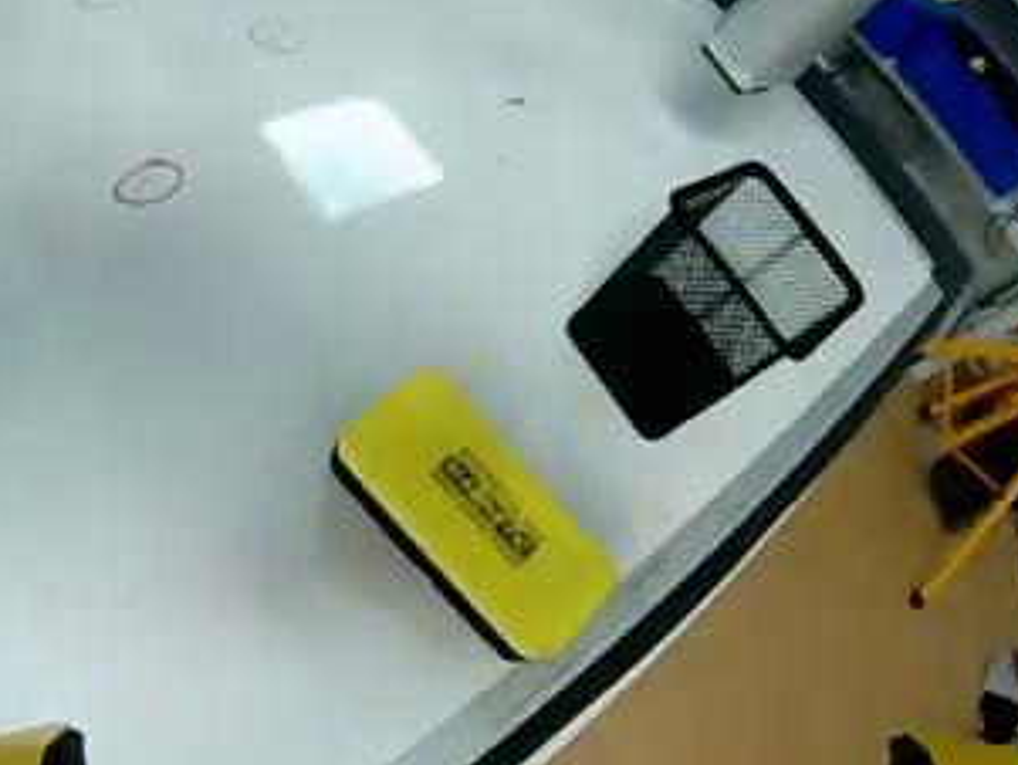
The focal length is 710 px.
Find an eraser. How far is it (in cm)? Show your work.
Location: (471, 512)
Edge pixels: (375, 403), (578, 635)
Size in the image = sqrt((578 - 375)^2 + (635 - 403)^2) = 308 px
True size: about 11.1 cm
Depth = focal length * true size / size in the image = 710 * 11.1 / 308 = 25.6 cm
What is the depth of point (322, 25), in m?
0.356
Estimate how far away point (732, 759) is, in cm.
115.3
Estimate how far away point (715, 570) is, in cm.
32.8
